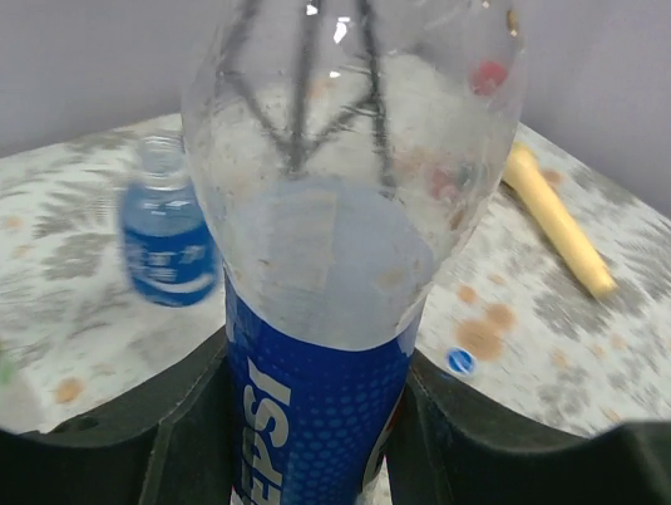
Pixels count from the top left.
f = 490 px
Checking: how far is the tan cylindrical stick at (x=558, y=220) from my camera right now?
about 56.5 centimeters
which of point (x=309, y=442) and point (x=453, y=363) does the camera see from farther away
point (x=453, y=363)
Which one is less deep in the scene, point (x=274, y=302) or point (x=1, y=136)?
point (x=274, y=302)
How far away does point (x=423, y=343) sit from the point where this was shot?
about 45.6 centimeters
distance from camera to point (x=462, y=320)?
about 48.2 centimeters
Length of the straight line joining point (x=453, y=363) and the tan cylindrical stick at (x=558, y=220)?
about 24.0 centimeters
